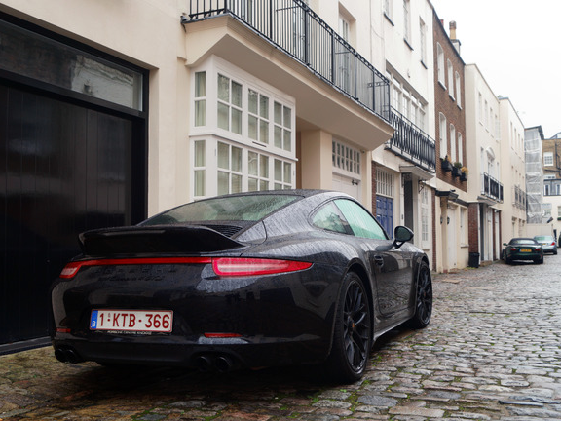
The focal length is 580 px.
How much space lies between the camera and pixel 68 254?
20.2 feet

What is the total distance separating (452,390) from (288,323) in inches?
53.2

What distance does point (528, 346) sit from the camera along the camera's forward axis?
565 centimetres

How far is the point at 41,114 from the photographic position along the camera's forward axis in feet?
19.6

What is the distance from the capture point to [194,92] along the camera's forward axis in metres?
7.98

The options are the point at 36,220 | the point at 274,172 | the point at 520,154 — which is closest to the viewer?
the point at 36,220

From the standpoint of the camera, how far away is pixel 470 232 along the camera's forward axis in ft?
96.5

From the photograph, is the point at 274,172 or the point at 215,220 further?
the point at 274,172

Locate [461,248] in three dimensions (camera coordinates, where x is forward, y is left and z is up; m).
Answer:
(25.76, -8.12, -1.73)

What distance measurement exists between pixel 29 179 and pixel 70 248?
2.85 feet

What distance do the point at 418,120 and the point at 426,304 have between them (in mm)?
14392

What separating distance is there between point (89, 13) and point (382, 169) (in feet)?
37.3

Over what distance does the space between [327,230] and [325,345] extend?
3.37 ft

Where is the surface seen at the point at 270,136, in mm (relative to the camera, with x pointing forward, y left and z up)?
(9442, 167, 1205)

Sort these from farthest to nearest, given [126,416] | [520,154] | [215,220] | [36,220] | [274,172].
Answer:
[520,154] > [274,172] > [36,220] > [215,220] > [126,416]

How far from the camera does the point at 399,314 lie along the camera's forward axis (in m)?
5.58

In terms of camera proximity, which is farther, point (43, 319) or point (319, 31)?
point (319, 31)

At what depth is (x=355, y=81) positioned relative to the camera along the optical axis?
40.8ft

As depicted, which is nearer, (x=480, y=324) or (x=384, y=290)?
(x=384, y=290)

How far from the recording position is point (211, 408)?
354 cm

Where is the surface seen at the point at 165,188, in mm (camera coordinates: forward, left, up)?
(7384, 1473, 280)

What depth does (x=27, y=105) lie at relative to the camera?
582 cm

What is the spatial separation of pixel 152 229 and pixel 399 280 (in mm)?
2927
